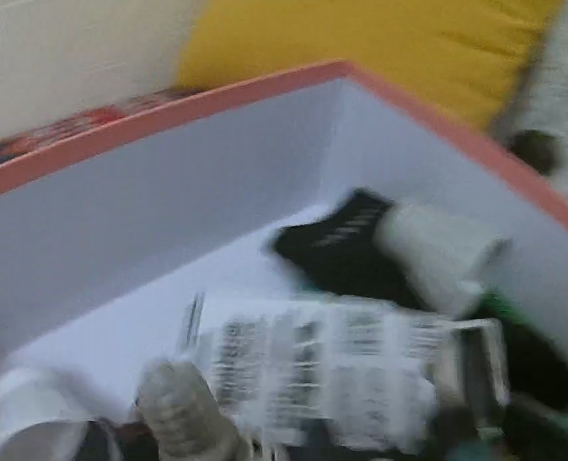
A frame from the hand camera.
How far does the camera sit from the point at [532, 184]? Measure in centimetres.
23 cm
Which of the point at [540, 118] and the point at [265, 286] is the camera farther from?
the point at [540, 118]
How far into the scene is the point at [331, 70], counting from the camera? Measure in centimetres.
30 cm
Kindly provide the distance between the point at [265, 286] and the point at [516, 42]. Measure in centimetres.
38 cm
